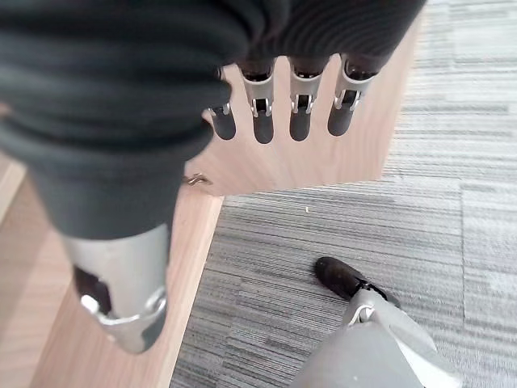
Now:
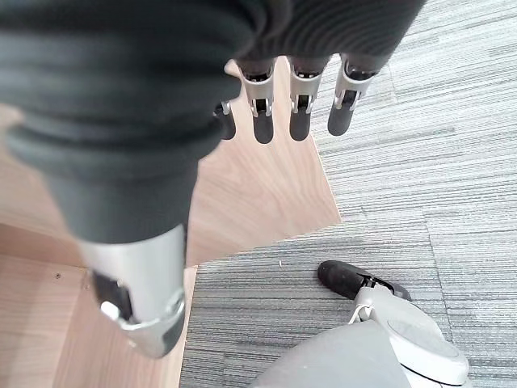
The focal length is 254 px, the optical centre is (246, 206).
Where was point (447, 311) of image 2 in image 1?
[463, 276]
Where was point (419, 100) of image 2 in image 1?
[478, 73]
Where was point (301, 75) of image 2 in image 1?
on the gripper
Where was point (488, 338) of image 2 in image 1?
[497, 305]
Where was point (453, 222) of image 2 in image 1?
[488, 198]
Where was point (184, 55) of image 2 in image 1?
on the gripper
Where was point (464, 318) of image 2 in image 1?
[479, 285]
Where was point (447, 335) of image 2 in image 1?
[460, 297]
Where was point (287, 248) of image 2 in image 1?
[316, 197]
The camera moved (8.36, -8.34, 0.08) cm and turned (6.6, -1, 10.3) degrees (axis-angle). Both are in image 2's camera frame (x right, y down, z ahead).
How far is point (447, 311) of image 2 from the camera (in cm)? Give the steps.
Match in image 1: (463, 276)
Lens distortion: small
With the camera's turn undone = (463, 276) rotated by (-6.6, 1, -10.3) degrees = (490, 267)
Disparity in y = 267 - 311 = -44 px
Pixels from centre = 267 - 206 = 61 px
Depth = (focal length * move down - pixels from centre * move ahead) / disparity = (254 * (-8.34) - 61 * 0.08) / (-44) = (-2118.36 - 4.88) / (-44) = -2123.24 / (-44) = 48.3 cm
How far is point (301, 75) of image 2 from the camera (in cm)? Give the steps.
Match in image 1: it moves with the camera, so can't triangulate
Depth by eye ≈ 13.4 cm
